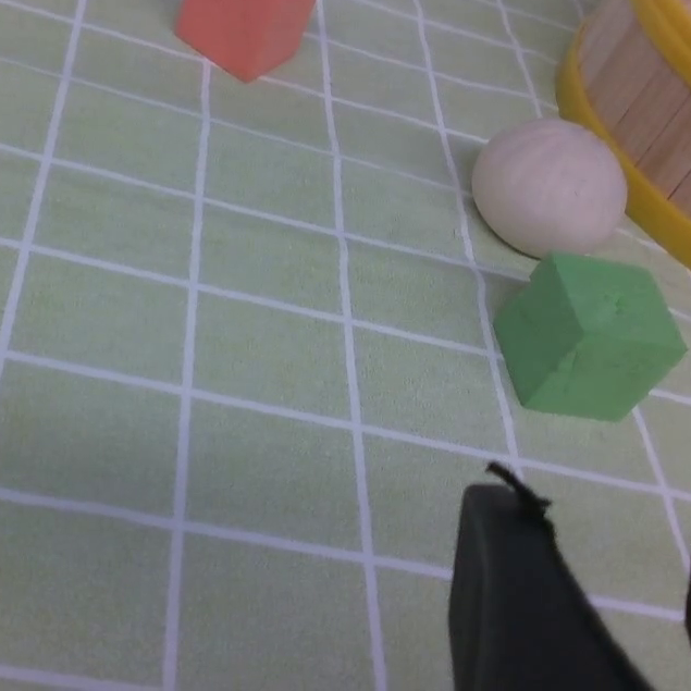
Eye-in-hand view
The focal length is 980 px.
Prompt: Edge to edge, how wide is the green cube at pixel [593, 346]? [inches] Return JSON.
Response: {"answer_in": 2.1}

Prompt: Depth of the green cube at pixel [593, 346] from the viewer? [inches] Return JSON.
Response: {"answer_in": 10.9}

